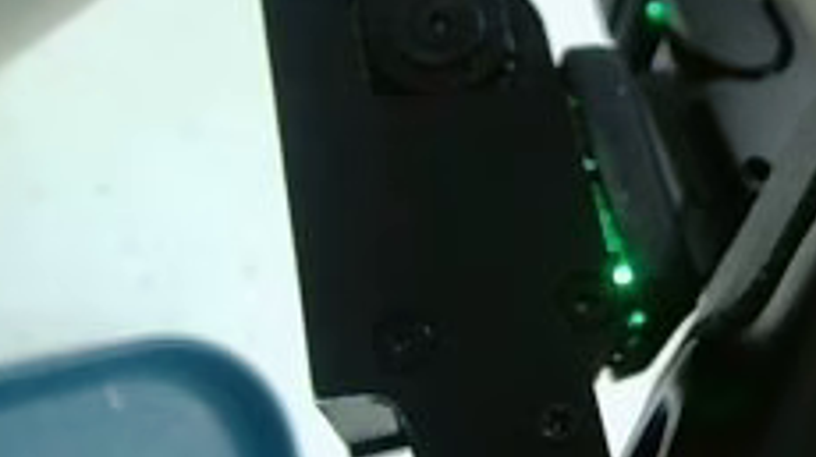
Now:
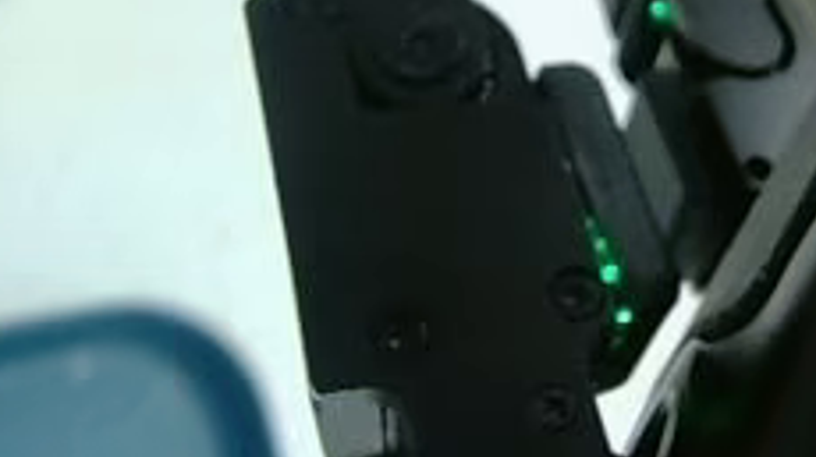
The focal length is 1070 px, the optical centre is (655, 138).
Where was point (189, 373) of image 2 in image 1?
[219, 404]
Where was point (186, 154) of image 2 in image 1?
[215, 187]
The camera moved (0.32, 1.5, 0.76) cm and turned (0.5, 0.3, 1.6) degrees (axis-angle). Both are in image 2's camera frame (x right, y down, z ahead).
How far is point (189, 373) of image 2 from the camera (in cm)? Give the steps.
Same point in image 1: (219, 404)
Lens distortion: small
Corrected for the turn = (219, 404) rotated by (-0.5, -0.3, -1.6) degrees = (219, 427)
Shift in y = 427 − 373 = 54 px
Pixels from centre = 427 − 138 = 289 px
Depth = (focal length × move down − pixels from centre × move ahead) / shift = (1070 × 1.5 − 289 × 0.76) / 54 = (1605 − 219.64) / 54 = 1385.36 / 54 = 25.7 cm
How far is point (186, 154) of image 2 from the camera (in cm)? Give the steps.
Same point in image 1: (215, 187)
Lens distortion: small
Corrected for the turn = (215, 187) rotated by (-0.5, -0.3, -1.6) degrees = (210, 209)
Shift in y = 209 − 154 = 55 px
Pixels from centre = 209 − 138 = 71 px
Depth = (focal length × move down − pixels from centre × move ahead) / shift = (1070 × 1.5 − 71 × 0.76) / 55 = (1605 − 53.96) / 55 = 1551.04 / 55 = 28.2 cm
